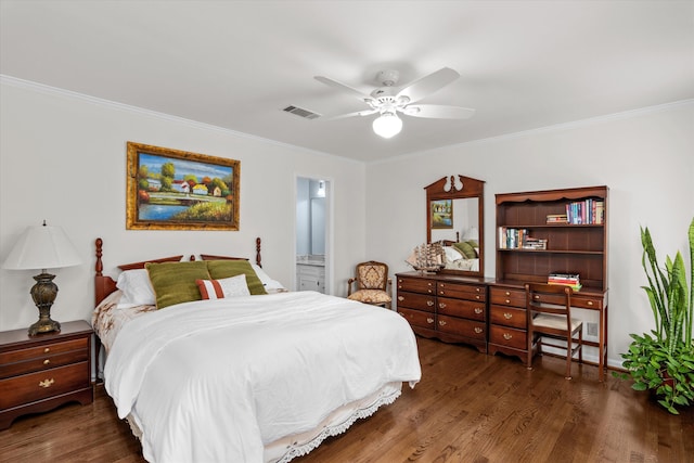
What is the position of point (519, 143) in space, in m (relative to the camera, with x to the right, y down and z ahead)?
(2.07, -1.05, 4.33)

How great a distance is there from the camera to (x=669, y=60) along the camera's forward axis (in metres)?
2.52

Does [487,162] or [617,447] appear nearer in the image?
[617,447]

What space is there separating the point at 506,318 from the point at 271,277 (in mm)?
2844

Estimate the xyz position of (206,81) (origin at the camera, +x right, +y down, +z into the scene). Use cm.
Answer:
(-112, -120, 289)

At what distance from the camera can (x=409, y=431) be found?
251 cm

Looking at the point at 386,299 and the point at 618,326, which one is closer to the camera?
the point at 618,326

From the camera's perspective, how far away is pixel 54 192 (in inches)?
122

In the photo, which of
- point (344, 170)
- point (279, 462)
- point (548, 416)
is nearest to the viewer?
point (279, 462)

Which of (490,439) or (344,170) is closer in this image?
(490,439)

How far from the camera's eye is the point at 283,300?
3.12 metres

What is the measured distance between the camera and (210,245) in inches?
161

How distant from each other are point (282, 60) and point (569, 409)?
3.40 meters

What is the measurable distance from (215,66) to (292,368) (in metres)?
2.17

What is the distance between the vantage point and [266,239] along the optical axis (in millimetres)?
4633

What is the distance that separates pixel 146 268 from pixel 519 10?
3.46 metres

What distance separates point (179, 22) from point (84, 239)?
7.27 ft

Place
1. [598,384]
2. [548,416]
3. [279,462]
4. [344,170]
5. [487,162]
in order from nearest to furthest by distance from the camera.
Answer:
[279,462] < [548,416] < [598,384] < [487,162] < [344,170]

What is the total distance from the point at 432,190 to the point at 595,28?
309 centimetres

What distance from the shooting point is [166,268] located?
10.8ft

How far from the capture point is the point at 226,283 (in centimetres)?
332

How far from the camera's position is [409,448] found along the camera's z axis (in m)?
2.31

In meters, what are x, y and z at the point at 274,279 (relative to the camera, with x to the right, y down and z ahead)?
(-0.94, 0.62, 4.71)
